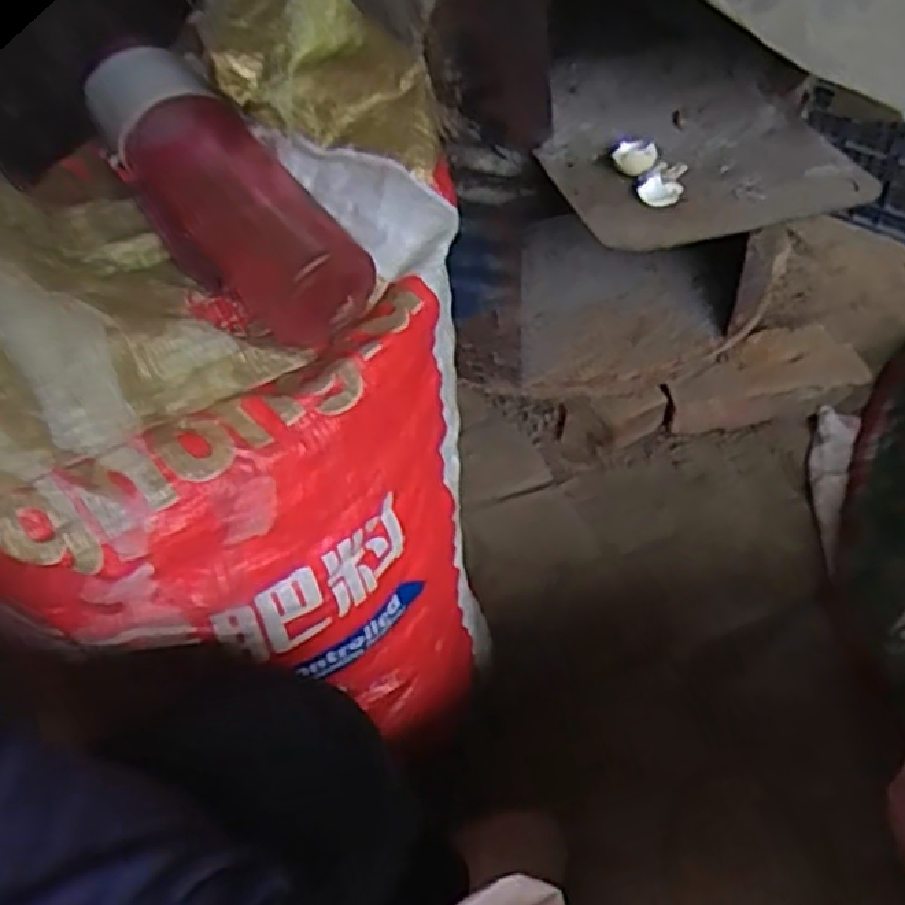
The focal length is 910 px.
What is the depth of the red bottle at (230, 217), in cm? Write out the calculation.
Edge pixels: (98, 65), (339, 333)
Real span ≈ 21.0 cm
Span in pixels = √((339 - 98)² + (333 - 65)²) = 360 px
Distance from the camera = focal length × real span / span in pixels = 910 × 21.0 / 360 = 53.1 cm
